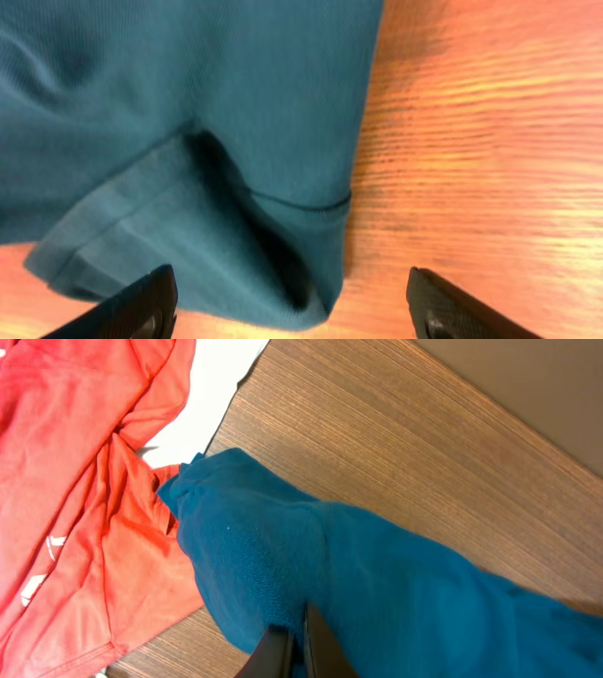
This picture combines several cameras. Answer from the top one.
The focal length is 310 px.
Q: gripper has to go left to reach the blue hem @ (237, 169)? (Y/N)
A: Y
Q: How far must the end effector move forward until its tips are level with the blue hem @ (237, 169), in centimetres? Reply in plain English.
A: The approach depth from the fingertips to the blue hem @ (237, 169) is about 5.5 cm.
